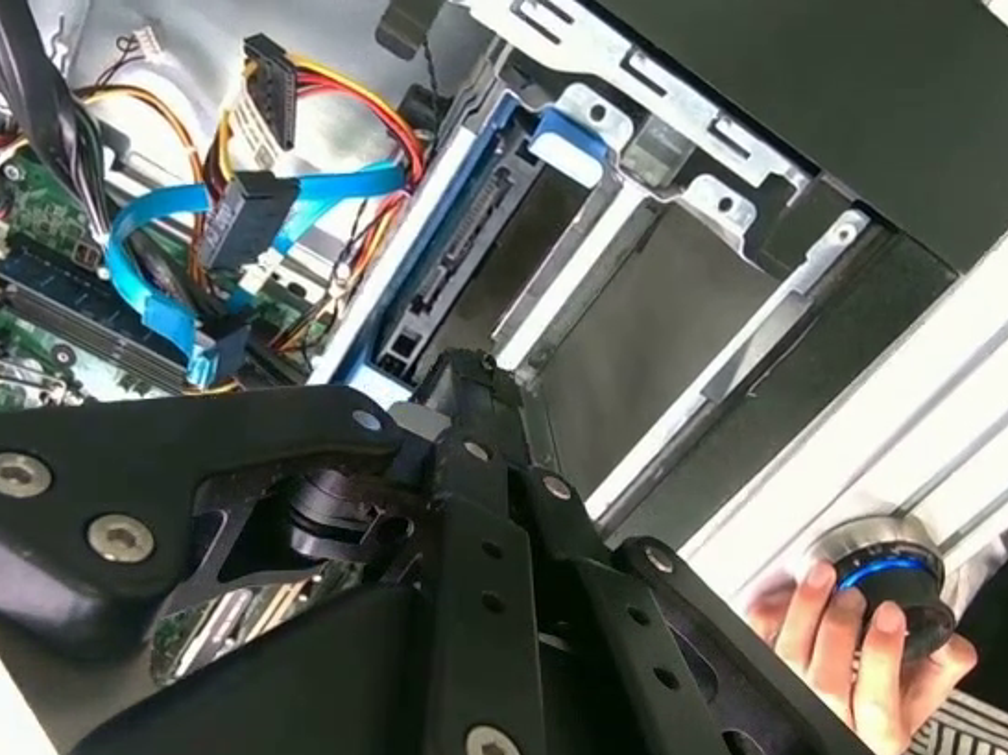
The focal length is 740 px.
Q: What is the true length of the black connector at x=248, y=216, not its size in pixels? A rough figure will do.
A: 0.02 m
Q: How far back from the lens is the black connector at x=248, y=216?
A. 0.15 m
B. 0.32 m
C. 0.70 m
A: A
